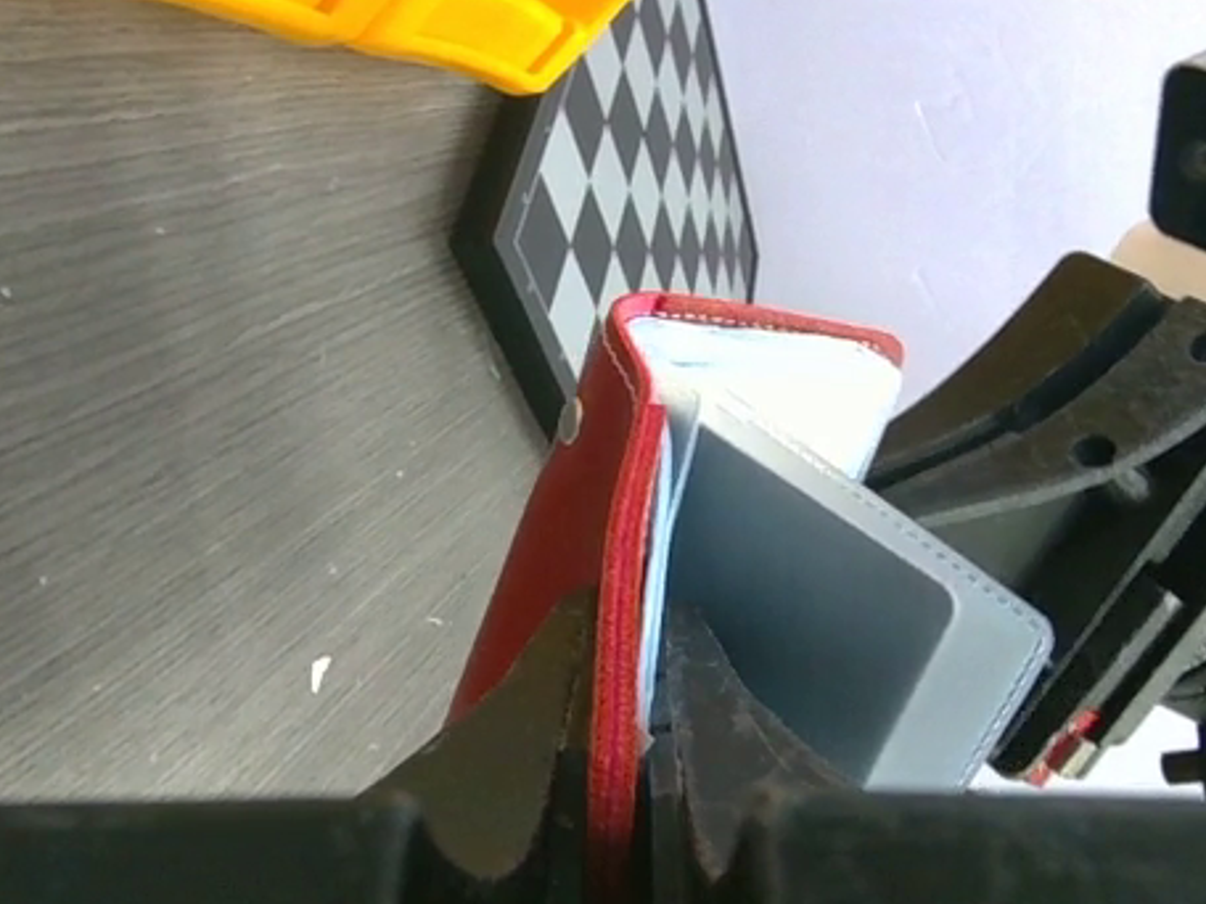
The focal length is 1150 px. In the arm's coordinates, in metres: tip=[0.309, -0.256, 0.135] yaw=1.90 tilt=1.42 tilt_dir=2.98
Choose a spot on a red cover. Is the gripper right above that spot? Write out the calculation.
Red cover: pixel (580, 479)
Where the gripper would land: (615, 610)
Error right in the image ≈ -0.008 m
Error up in the image ≈ 0.016 m
Image right, in the arm's axes = (cos(yaw), sin(yaw)) = (cos(1.90), sin(1.90)) = (-0.323, 0.946)
Image up, in the arm's axes = (-sin(yaw), cos(yaw)) = (-0.946, -0.323)
Move = error right × image right + error up × image up = -0.008 × (-0.323, 0.946) + 0.016 × (-0.946, -0.323) = (-0.013, -0.013) m
Target = tip + move = (0.309, -0.256) + (-0.013, -0.013) = (0.296, -0.269) m
Length of the move = √((-0.013)² + (-0.013)²) = 0.018 m
Lined up (within 0.02 m)? 0.018 < 0.02, so yes
